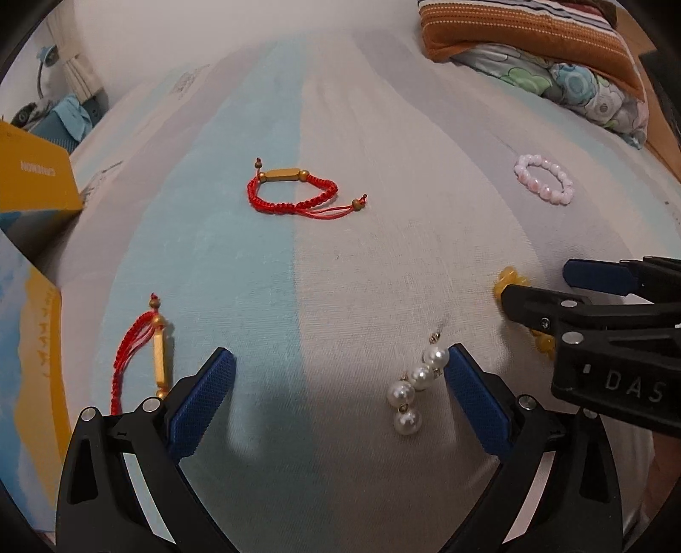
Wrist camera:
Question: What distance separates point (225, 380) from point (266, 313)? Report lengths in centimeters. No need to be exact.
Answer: It's about 4cm.

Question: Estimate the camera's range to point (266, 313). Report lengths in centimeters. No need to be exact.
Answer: It's about 13cm away.

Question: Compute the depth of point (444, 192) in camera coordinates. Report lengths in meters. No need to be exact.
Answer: It's roughly 0.17m from the lens.

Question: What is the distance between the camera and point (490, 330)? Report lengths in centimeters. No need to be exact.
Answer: Point (490, 330) sits about 11cm away.

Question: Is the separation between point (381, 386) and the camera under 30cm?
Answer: yes

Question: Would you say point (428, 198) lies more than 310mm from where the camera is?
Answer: no

